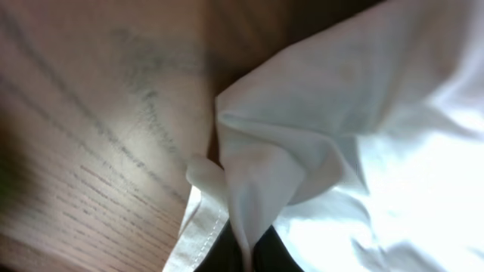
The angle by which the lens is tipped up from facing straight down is 24°.
